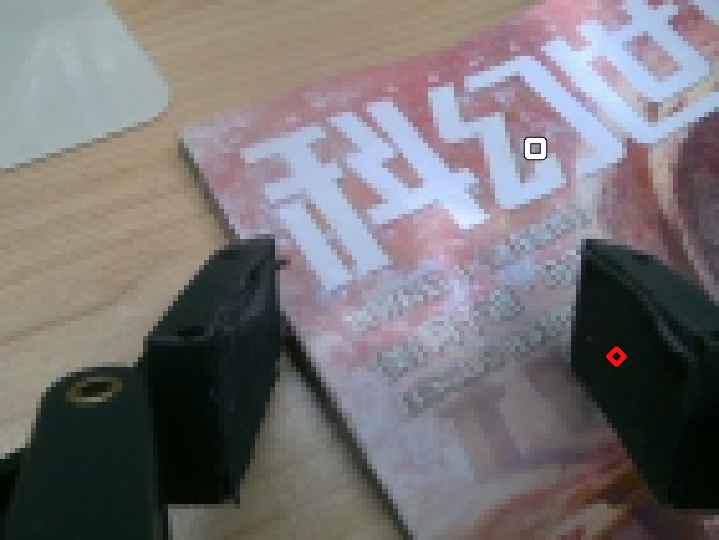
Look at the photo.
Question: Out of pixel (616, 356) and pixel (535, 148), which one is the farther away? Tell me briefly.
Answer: Looking at pixel (616, 356) and pixel (535, 148), the one further back is pixel (535, 148).

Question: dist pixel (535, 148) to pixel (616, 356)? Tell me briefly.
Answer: The distance from pixel (535, 148) to pixel (616, 356) is 6.8 cm.

